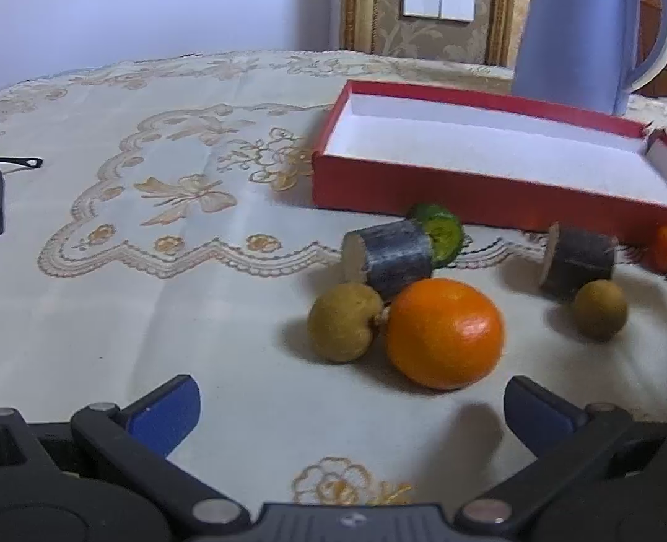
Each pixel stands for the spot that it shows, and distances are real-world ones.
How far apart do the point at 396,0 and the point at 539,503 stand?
1.002m

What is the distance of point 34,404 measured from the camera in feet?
0.482

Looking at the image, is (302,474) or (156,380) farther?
(156,380)

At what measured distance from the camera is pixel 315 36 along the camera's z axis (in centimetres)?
94.2

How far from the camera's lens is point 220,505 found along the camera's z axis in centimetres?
6.3

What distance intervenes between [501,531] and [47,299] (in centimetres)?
21.9

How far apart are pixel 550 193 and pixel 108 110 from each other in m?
0.443

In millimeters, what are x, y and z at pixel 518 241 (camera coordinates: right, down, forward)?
(107, -17, 252)

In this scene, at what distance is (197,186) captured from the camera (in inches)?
11.43

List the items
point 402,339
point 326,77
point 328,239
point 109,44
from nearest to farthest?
point 402,339 < point 328,239 < point 326,77 < point 109,44

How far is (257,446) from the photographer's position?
0.144 m

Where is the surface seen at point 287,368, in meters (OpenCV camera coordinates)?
(-0.018, 0.037, 0.172)

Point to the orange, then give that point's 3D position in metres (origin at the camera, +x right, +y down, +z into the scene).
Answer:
[443, 332], at (0.037, 0.021, 0.151)

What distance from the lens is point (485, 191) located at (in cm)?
24.6

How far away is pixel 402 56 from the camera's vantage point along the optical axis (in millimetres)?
930

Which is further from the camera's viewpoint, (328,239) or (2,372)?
(328,239)

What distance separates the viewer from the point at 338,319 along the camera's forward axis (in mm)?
166

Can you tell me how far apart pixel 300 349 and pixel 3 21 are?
109.5cm
